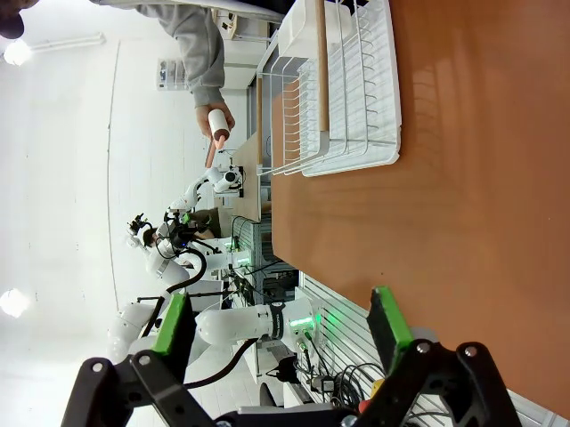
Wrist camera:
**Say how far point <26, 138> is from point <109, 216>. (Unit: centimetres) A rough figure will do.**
About 147 centimetres apart.

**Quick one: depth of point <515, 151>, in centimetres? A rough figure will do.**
Roughly 29 centimetres from the viewpoint.

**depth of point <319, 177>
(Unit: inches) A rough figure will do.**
The depth is 33 inches.

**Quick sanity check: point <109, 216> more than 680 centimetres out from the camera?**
No.

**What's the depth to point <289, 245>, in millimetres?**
About 1126 millimetres.

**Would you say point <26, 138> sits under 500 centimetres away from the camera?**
Yes.

